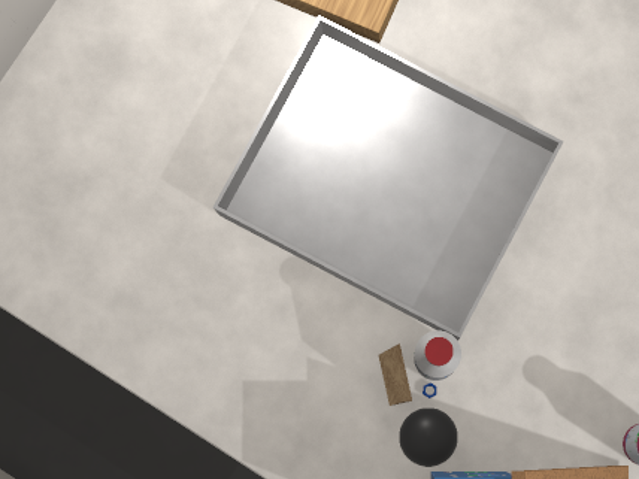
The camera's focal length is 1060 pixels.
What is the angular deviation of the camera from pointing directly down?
11 deg.
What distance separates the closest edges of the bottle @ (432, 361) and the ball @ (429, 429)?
3 cm.
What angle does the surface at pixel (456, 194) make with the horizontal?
0 deg.
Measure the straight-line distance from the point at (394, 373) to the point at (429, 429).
7 cm.
